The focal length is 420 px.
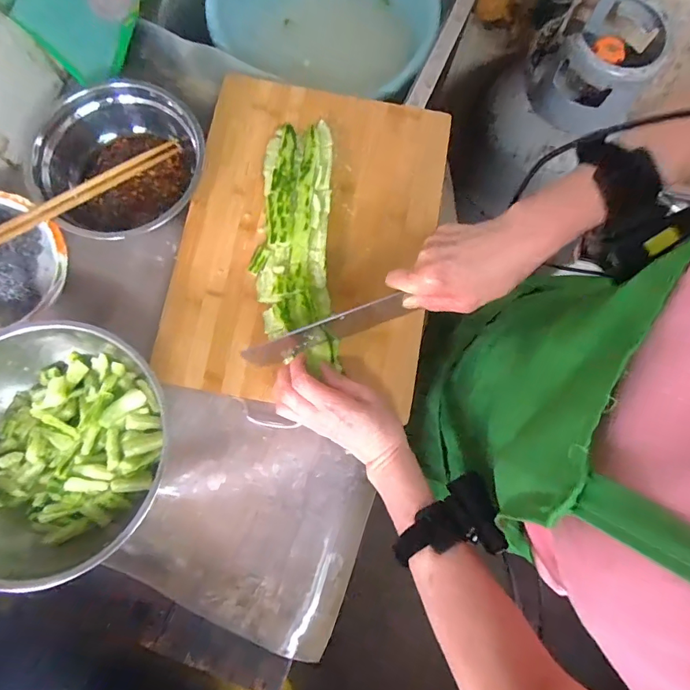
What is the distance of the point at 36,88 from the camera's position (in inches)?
18.63

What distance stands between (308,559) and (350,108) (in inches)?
20.05

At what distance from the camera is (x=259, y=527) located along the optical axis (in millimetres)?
431

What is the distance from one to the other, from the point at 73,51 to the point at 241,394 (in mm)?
420

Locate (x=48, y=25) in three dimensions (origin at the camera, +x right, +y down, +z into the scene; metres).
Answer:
(-0.305, -0.328, 0.432)

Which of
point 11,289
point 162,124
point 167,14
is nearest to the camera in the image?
point 11,289

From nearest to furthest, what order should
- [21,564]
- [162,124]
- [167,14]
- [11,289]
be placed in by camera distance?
1. [21,564]
2. [11,289]
3. [162,124]
4. [167,14]

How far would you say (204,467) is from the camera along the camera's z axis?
438 mm

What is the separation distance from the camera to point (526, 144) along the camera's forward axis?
2.773ft

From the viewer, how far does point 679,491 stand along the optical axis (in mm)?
160

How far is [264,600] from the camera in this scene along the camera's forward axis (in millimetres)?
417

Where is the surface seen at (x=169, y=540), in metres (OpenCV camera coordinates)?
(-0.175, 0.196, 0.421)

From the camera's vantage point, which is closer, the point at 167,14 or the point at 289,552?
the point at 289,552

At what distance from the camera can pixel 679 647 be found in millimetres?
152

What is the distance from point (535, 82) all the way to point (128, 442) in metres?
0.91

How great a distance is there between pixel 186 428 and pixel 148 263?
0.20 meters

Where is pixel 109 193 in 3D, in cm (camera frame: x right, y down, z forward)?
(-26.5, -17.0, 47.3)

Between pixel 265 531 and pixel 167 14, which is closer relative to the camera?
pixel 265 531

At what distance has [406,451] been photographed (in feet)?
1.29

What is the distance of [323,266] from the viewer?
1.461 ft

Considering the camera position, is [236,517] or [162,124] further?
[162,124]

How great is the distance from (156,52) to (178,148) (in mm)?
149

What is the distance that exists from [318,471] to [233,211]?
0.30 metres
